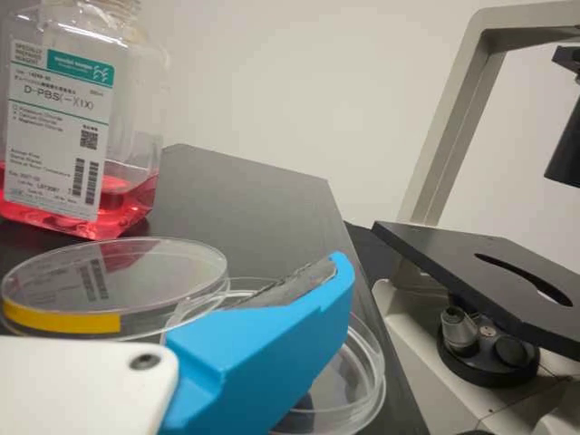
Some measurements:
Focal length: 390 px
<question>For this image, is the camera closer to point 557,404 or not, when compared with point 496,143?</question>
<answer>Yes</answer>
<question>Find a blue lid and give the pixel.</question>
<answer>I can't spot any blue lid.</answer>
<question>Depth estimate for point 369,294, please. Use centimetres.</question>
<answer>Roughly 26.2 cm.</answer>
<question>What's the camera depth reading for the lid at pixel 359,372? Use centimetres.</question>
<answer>Somewhere near 17.2 cm.</answer>
